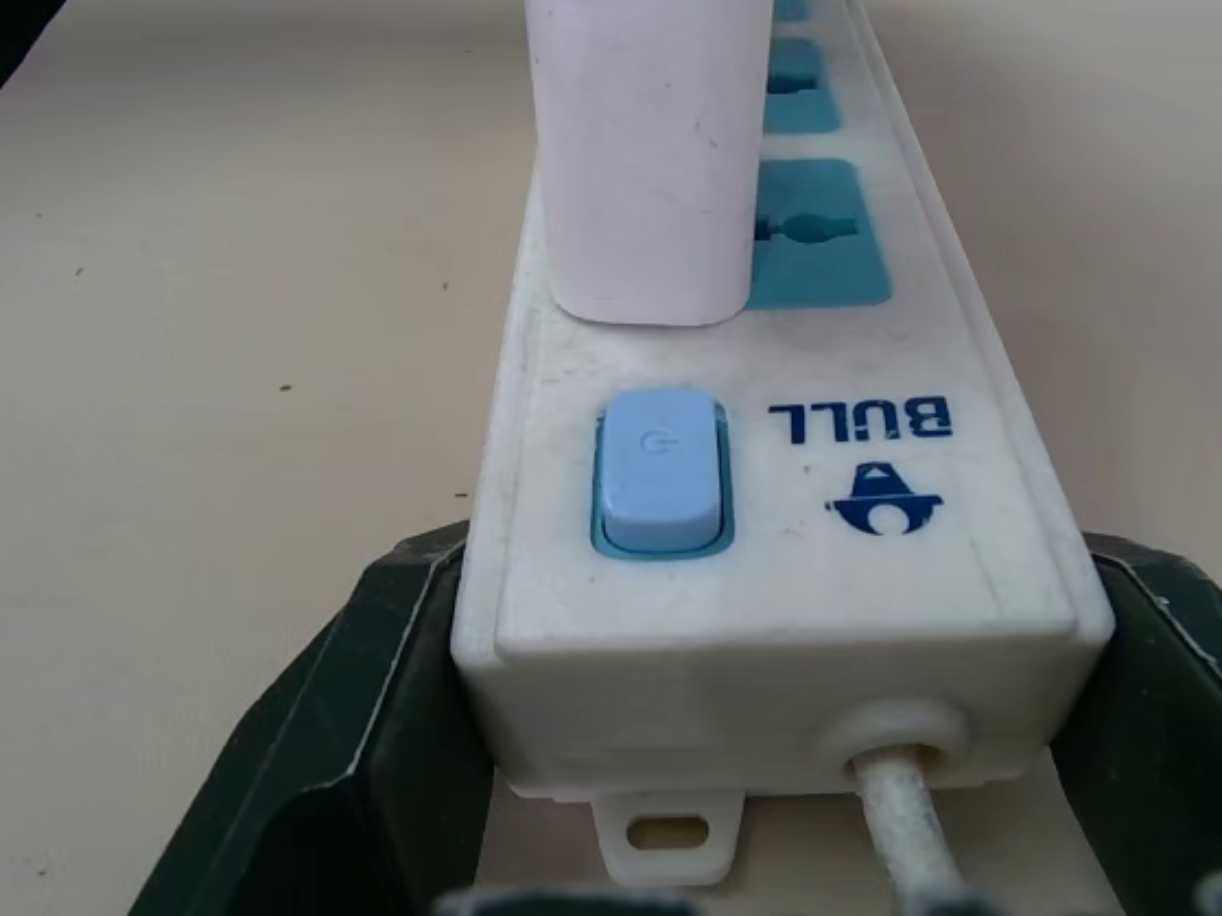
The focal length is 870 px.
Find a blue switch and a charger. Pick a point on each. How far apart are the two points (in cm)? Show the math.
Blue switch: at (659, 475), depth ≈ 7.6 cm
Charger: at (645, 127), depth ≈ 8.0 cm
Gap across the image ≈ 3.2 cm
Depth gap = 8.0 - 7.6 = 0.4 cm
Straight-line distance = √(gap across the image² + depth gap²) = √(3.2² + 0.4²) = 3.2 cm
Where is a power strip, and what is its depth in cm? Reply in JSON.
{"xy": [875, 532], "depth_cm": 7.5}
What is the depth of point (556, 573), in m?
0.073
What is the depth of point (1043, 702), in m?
0.076
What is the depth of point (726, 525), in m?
0.076
